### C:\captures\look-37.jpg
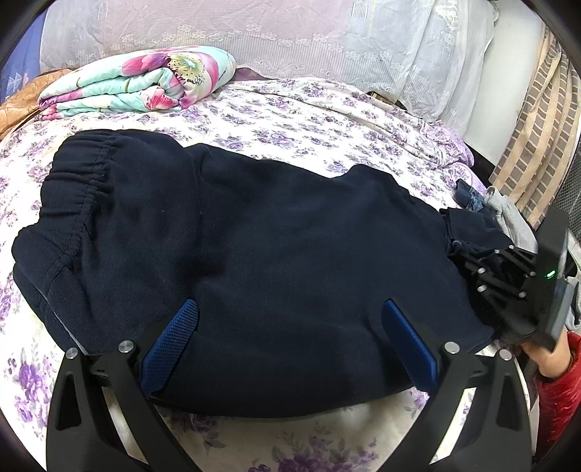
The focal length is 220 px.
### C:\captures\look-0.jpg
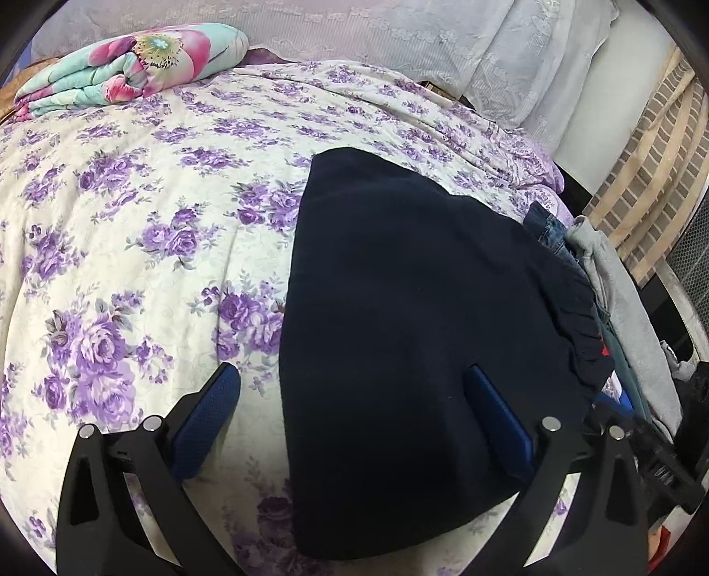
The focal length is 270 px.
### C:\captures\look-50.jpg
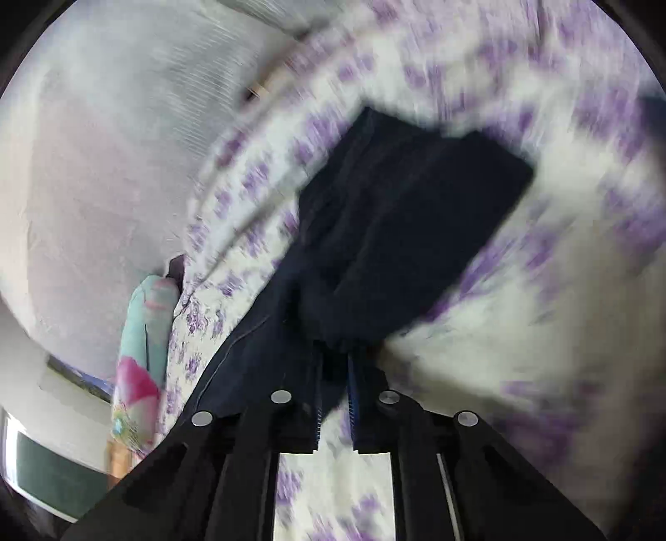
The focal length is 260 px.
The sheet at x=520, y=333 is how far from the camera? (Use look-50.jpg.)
7.4 cm or so.
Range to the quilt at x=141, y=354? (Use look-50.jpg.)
That's 40.5 cm.
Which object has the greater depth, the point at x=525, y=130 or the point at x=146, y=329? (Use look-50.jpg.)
The point at x=146, y=329 is farther.
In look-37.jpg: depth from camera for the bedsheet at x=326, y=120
The bedsheet at x=326, y=120 sits about 54.2 cm away.
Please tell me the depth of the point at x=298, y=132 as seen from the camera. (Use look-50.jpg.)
The point at x=298, y=132 sits about 22.7 cm away.
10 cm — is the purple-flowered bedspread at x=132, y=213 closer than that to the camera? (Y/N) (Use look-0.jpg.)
N.
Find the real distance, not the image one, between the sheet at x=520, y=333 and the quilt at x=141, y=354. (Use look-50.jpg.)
They're about 58.6 cm apart.
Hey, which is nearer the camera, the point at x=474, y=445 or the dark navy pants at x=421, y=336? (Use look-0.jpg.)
The point at x=474, y=445 is the nearer one.
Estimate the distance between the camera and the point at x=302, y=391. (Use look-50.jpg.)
Roughly 8.3 cm from the viewpoint.
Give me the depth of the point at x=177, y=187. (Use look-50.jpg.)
Roughly 40.2 cm from the viewpoint.
